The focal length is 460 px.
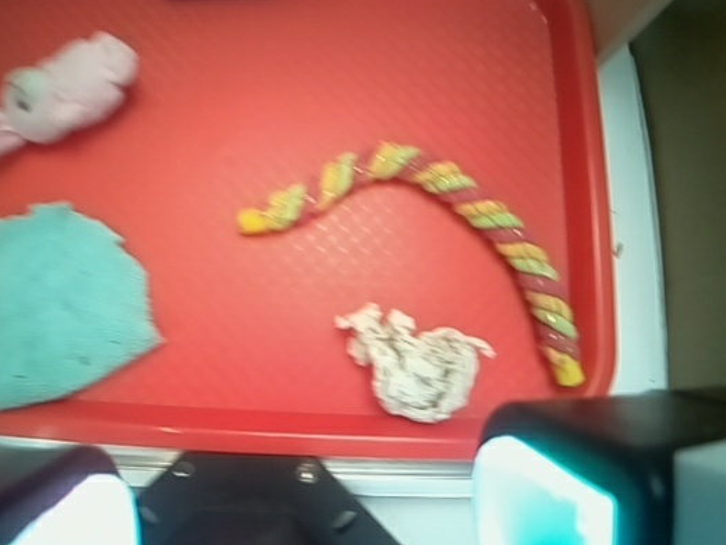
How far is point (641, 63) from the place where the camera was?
29.1 cm

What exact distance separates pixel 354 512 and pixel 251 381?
0.079m

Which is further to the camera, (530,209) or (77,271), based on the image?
(530,209)

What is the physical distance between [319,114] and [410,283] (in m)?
0.104

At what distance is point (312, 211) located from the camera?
0.771 feet

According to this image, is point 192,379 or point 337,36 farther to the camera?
point 337,36

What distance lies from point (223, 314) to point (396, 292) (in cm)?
9.0

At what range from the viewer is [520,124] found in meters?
0.271

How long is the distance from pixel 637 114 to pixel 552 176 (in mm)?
78

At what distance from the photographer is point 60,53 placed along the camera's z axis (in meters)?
0.236

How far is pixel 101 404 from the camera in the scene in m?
0.211

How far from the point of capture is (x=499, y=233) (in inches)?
9.71

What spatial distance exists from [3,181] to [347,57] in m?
0.201

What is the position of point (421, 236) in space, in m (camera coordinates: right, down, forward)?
(0.031, -0.019, 0.250)

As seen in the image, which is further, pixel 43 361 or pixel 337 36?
pixel 337 36

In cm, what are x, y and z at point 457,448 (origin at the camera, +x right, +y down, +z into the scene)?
(4.6, 8.4, 22.2)

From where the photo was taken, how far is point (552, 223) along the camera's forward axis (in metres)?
0.264

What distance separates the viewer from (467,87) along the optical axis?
0.270 m

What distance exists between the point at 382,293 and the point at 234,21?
0.175 m

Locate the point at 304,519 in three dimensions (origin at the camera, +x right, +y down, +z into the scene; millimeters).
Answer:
(-24, 104, 186)

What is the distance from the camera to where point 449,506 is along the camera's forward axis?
0.237 meters
